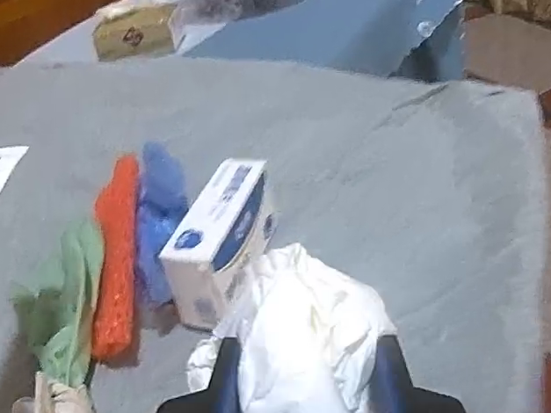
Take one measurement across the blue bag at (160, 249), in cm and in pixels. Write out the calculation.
Actual size ≈ 9.1 cm
Endpoints: (157, 309), (166, 151)
Apparent size = √((166 − 157)² + (309 − 151)²) = 158 px
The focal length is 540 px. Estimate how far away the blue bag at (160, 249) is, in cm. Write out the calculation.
Distance from the camera = focal length × actual size / apparent size = 540 × 9.1 / 158 = 31.1 cm
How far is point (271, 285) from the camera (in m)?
0.114
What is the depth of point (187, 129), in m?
0.527
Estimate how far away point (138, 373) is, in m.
0.303
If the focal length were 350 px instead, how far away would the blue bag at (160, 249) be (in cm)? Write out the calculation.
Distance from the camera = focal length × actual size / apparent size = 350 × 9.1 / 158 = 20.2 cm
